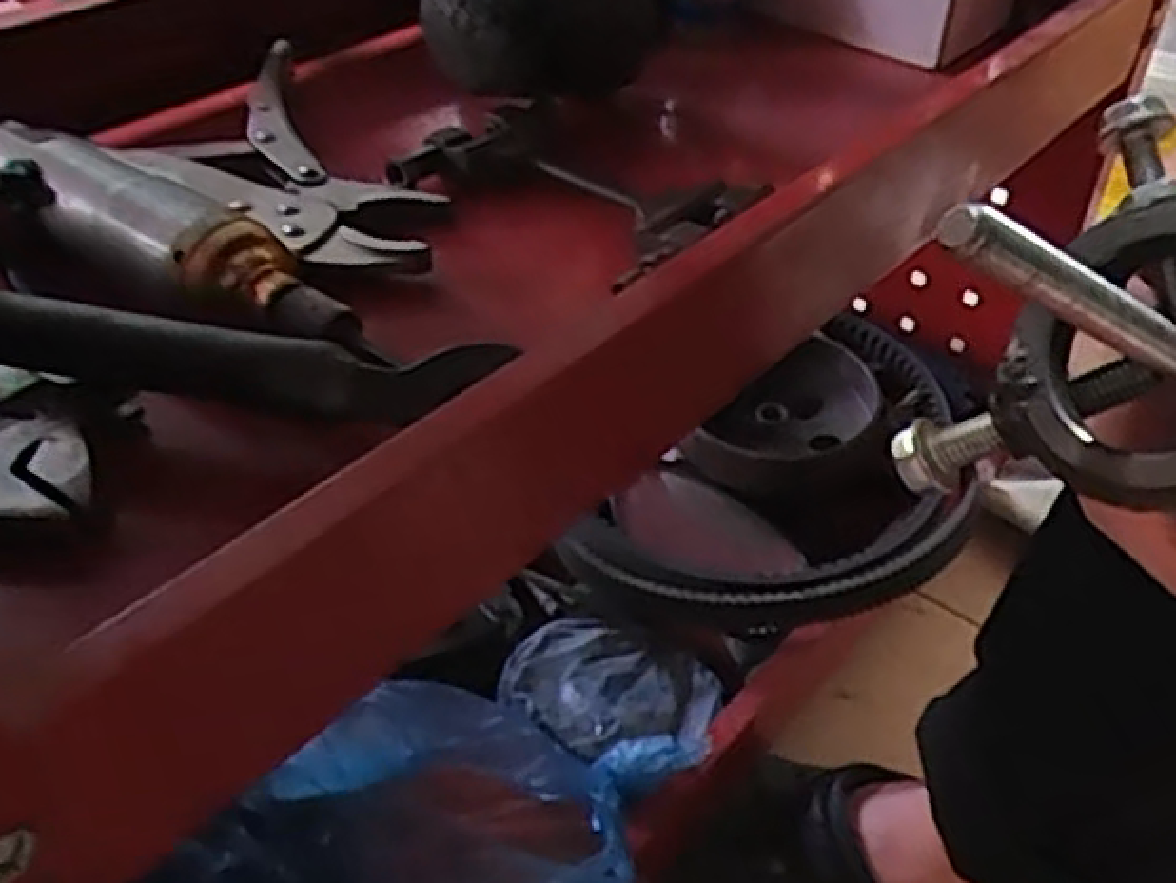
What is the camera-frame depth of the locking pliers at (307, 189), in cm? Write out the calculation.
Opposite edges: (116, 152), (447, 204)
True size across the line of sight: about 13.6 cm
Apparent size = sqrt((447 - 116)^2 + (204 - 152)^2) = 335 px
Focal length: about 1100 px
Distance = focal length * true size / apparent size = 1100 * 13.6 / 335 = 44.7 cm
